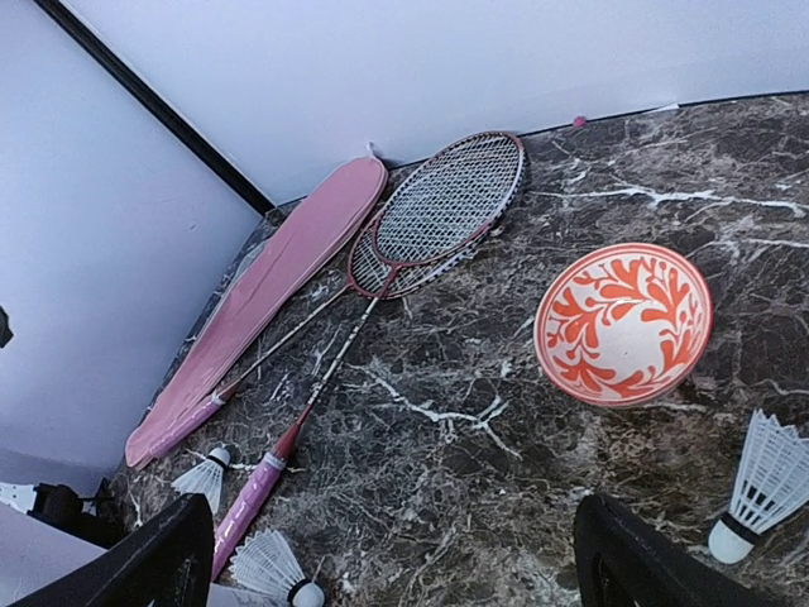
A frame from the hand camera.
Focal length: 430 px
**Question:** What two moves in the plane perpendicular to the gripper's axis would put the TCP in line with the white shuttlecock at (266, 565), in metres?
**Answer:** Shift 0.122 metres to the left and 0.289 metres down.

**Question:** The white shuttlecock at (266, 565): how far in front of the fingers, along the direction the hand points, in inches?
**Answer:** 5.8 inches.

